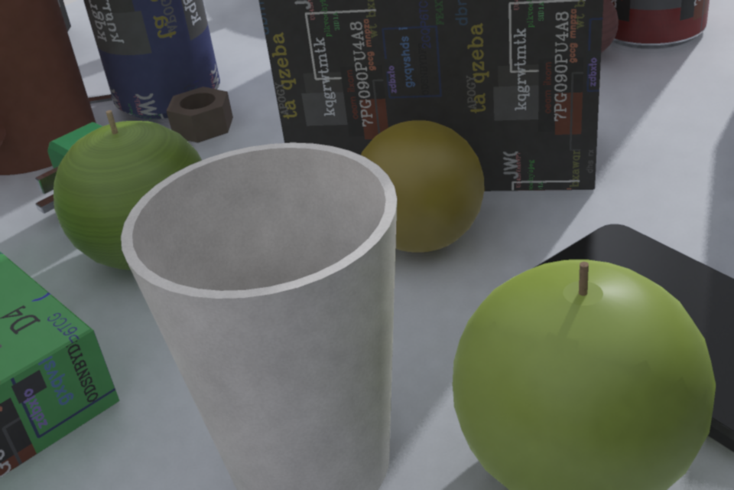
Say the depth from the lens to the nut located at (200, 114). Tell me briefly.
Looks like 50.0 cm.

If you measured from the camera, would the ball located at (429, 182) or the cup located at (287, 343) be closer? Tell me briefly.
The cup is closer.

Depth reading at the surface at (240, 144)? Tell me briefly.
Around 50.1 cm.

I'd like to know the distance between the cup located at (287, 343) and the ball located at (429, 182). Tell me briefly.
Just about 14.8 cm.

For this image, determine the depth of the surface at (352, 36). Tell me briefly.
Roughly 39.7 cm.

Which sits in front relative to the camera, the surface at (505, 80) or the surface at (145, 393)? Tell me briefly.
The surface at (145, 393) is closer.

